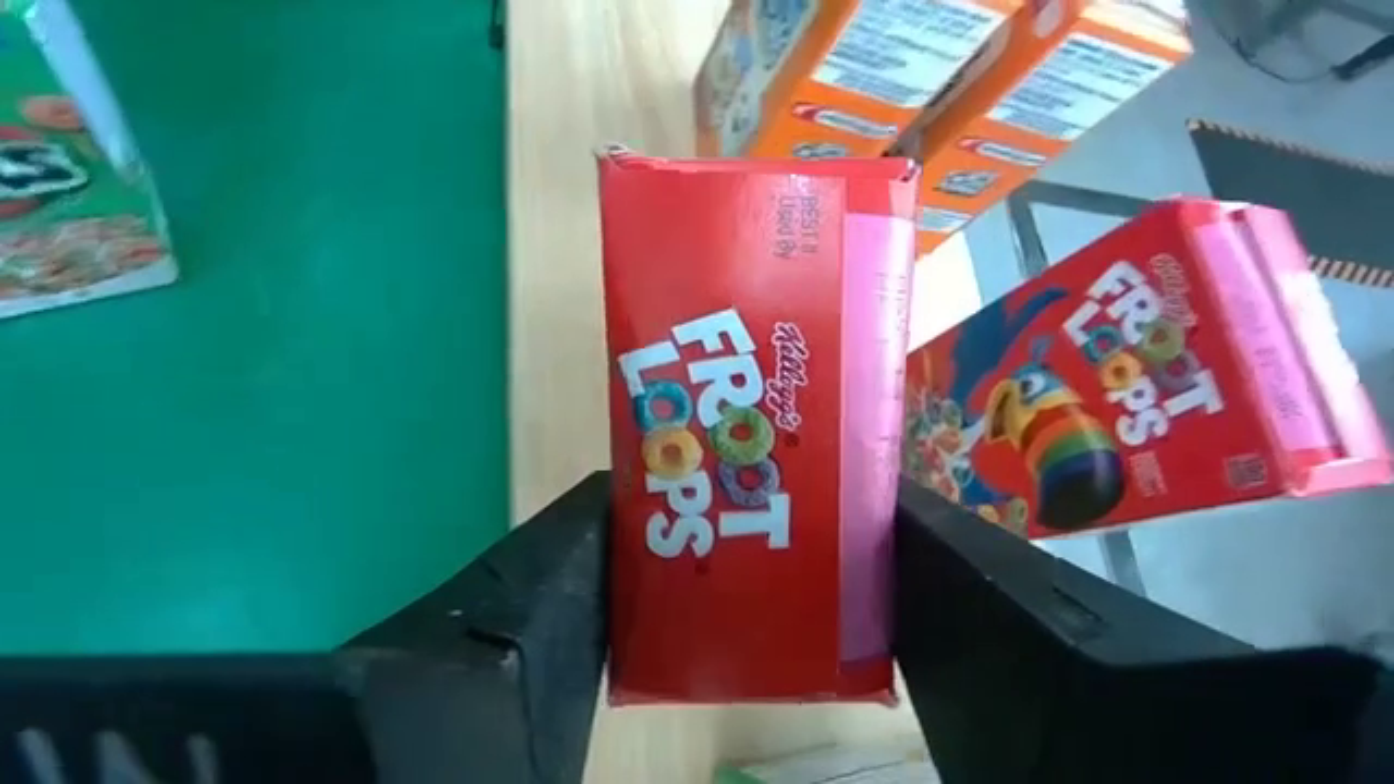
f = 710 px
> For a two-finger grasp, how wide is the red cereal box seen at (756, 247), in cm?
3.5
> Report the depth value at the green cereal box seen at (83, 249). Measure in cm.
20.2
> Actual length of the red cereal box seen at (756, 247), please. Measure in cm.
6.5
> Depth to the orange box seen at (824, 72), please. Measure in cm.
19.1
